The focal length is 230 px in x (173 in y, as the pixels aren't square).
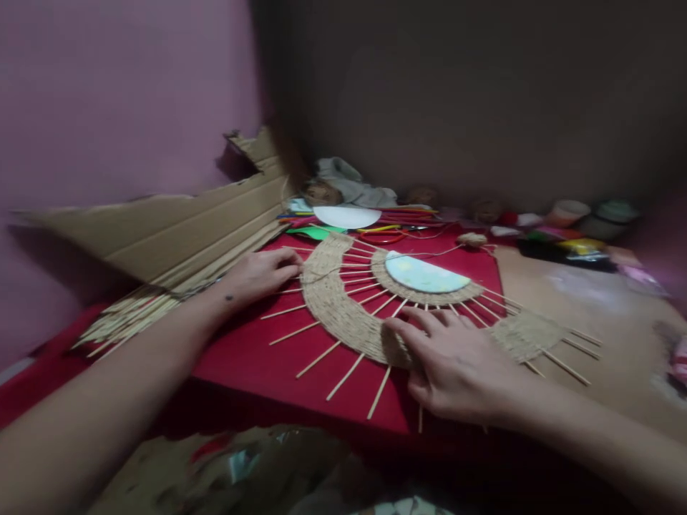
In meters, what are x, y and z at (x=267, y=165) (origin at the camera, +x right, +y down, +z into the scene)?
(-0.130, -0.220, 0.438)

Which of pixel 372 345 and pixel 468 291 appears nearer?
pixel 372 345

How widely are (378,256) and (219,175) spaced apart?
0.290 metres

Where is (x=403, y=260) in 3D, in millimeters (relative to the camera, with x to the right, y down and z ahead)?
(94, 7, 345)

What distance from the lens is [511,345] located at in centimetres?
22.8

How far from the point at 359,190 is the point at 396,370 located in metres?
0.445

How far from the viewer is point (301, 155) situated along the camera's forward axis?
52.6 cm

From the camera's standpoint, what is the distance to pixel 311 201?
48.2 cm

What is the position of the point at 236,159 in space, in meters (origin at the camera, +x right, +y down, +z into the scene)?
(-0.164, -0.206, 0.398)

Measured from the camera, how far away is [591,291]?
28.8 cm

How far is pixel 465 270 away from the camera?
350 millimetres

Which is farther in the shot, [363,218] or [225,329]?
[363,218]

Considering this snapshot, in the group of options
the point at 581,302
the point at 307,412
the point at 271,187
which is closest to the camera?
the point at 307,412

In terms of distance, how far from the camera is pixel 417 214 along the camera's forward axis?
47.6cm

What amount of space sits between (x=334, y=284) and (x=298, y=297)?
0.169 feet

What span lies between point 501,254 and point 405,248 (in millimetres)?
183

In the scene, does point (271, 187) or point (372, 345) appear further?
point (271, 187)

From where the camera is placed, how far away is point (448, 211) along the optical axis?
51.9 cm

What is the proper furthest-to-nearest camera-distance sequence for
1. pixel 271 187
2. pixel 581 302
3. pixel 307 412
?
pixel 271 187
pixel 581 302
pixel 307 412

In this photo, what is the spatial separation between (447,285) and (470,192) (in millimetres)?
432

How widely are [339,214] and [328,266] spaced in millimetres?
169

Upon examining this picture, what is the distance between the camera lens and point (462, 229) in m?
0.446

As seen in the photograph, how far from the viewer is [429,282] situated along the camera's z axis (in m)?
0.307
